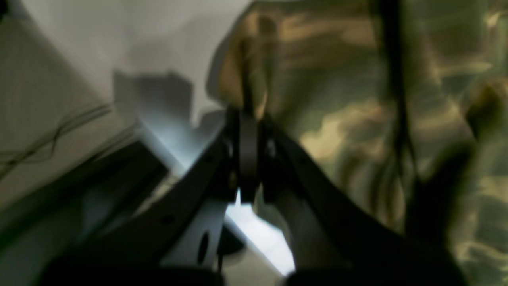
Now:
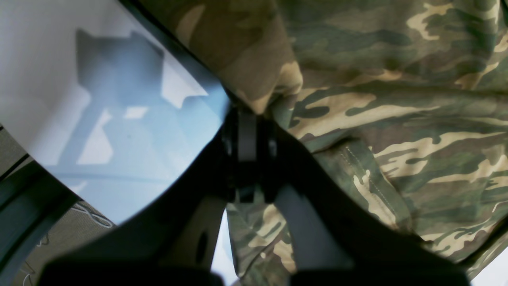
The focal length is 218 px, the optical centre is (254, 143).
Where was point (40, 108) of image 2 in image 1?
[136, 60]
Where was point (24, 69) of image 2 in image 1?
[124, 14]
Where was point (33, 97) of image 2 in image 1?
[130, 47]
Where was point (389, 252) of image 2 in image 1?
on the gripper
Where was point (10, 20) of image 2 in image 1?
out of view
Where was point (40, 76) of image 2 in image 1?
[140, 21]
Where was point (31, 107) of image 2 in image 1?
[128, 60]
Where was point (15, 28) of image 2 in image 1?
out of view
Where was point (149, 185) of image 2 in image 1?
hidden
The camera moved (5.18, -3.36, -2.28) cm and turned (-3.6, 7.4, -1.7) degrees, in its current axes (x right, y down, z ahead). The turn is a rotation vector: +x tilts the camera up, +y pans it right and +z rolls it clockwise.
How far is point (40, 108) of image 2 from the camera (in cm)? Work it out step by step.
In image 1: (136, 60)
Lens distortion: small
With the camera's turn undone = (136, 60) rotated by (3.6, -7.4, 1.7) degrees = (96, 32)
Shift in y = 32 - 108 = -76 px
Pixels from centre = 32 - 143 = -111 px
Depth = (focal length · move down - pixels from centre · move ahead) / shift = (218 · (-3.36) - (-111) · (-2.28)) / (-76) = (-732.48 - 253.08) / (-76) = -985.56 / (-76) = 13.0 cm
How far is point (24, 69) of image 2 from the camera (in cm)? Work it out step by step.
In image 1: (124, 14)
Lens distortion: too large to triangulate
Depth ≈ 12.1 cm
